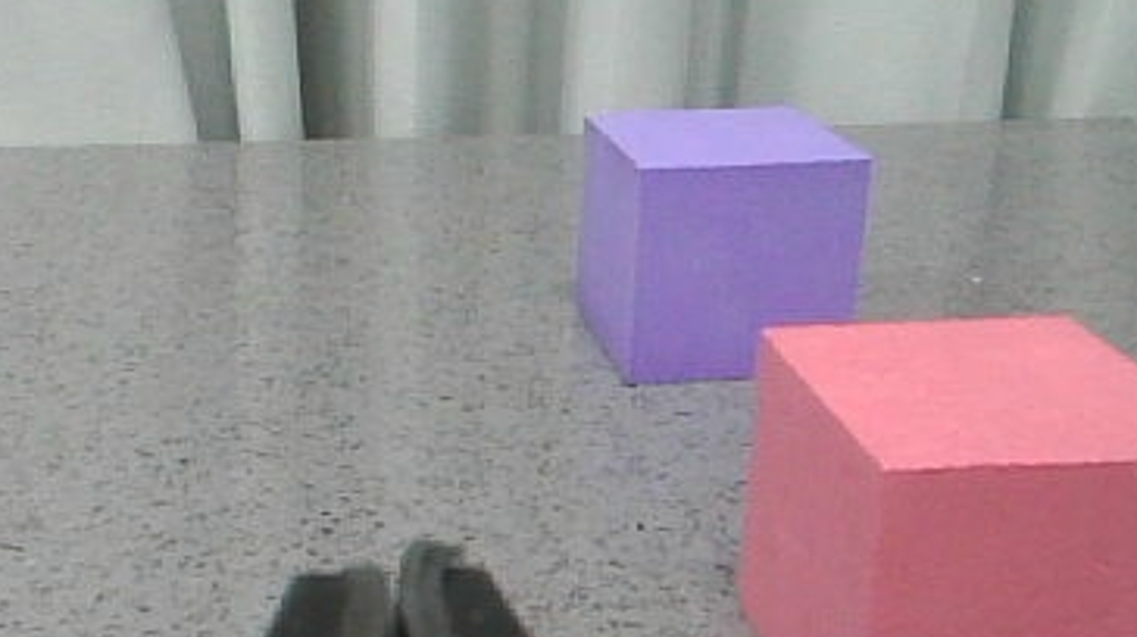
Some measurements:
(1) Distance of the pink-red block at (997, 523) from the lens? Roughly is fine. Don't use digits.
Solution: Two hundred thirty-five millimetres
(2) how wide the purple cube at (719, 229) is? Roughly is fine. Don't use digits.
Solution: Seventy-nine millimetres
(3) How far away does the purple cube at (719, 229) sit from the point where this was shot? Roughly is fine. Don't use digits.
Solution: Three hundred ninety-two millimetres
